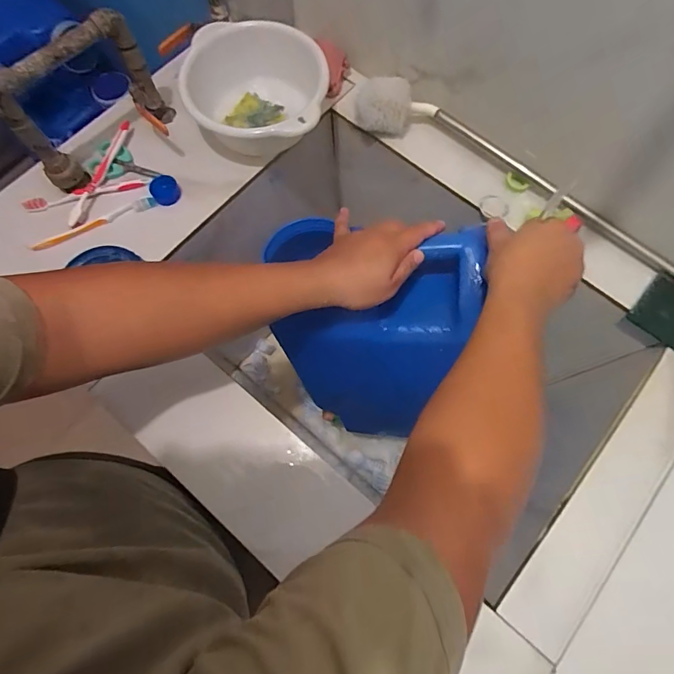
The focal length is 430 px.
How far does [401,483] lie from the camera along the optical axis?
288 millimetres

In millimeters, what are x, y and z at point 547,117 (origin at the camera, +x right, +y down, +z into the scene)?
(269, -280, 548)

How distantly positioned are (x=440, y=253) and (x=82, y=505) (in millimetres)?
420

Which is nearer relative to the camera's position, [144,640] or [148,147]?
[144,640]

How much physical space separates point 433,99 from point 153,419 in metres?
0.592

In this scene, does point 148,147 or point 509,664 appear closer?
point 509,664

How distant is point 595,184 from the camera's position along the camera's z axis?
56.1 centimetres

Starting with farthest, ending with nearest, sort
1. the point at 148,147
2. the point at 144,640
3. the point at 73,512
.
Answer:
the point at 148,147 > the point at 73,512 > the point at 144,640

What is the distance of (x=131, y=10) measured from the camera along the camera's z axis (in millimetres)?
1202

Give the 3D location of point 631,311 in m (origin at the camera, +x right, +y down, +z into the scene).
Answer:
(0.383, -0.033, 0.558)

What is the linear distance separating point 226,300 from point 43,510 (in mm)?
213

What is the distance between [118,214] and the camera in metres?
0.619

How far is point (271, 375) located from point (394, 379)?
435 mm

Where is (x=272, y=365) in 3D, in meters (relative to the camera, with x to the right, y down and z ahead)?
(-0.148, 0.066, 0.984)

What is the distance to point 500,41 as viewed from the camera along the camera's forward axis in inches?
20.90

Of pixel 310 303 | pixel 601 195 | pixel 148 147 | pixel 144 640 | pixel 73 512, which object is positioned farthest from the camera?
pixel 148 147

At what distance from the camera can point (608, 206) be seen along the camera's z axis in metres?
0.571

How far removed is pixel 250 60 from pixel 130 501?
0.632m

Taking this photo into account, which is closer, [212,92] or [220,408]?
[220,408]

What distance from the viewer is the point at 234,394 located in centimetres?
53.8

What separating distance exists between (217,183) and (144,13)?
3.140 ft

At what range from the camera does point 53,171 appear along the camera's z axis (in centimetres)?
59.3

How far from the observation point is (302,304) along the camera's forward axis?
0.423 meters
